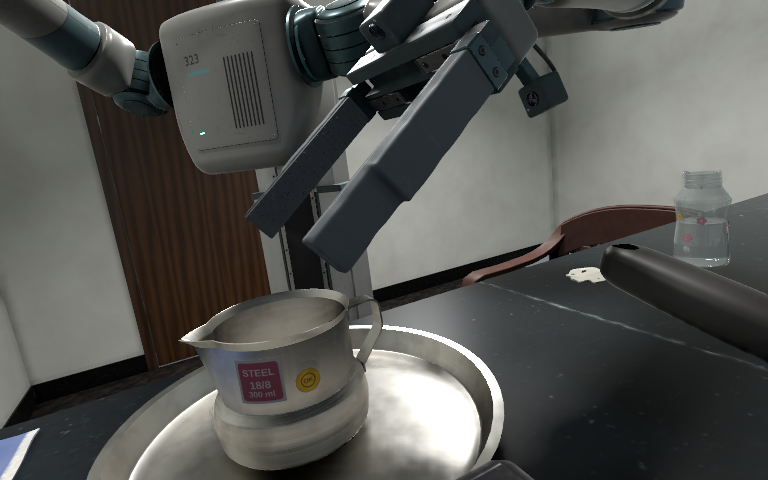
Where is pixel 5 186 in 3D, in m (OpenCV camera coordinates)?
(-1.751, -0.248, 1.929)

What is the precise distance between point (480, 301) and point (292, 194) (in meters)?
0.24

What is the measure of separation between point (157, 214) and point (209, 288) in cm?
49.1

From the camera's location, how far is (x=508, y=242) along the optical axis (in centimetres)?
341.6

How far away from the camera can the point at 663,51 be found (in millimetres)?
2625

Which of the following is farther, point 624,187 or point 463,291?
point 624,187

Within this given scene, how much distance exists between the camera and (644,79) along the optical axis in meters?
2.76

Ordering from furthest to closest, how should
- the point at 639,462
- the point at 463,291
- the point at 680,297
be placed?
the point at 463,291 → the point at 639,462 → the point at 680,297

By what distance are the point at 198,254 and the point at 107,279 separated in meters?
0.45

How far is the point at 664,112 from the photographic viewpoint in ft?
8.82

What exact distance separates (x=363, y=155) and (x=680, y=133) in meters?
2.01

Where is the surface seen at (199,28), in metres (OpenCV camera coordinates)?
(-0.332, -0.380, 0.749)

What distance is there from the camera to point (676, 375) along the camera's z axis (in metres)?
0.27

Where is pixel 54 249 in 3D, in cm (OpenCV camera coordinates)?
(-161.2, 4.6, 204.0)

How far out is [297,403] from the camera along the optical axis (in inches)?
8.52

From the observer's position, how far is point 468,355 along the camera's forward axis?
28.7 cm

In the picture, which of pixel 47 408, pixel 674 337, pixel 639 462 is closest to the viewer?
pixel 639 462

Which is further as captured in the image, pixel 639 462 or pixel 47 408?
pixel 47 408

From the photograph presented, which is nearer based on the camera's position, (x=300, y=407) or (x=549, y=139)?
(x=300, y=407)

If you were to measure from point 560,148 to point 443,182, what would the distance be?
3.734ft

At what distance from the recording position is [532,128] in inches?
133.65

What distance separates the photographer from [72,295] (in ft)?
6.87

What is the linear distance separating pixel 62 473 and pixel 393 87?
31.7 cm
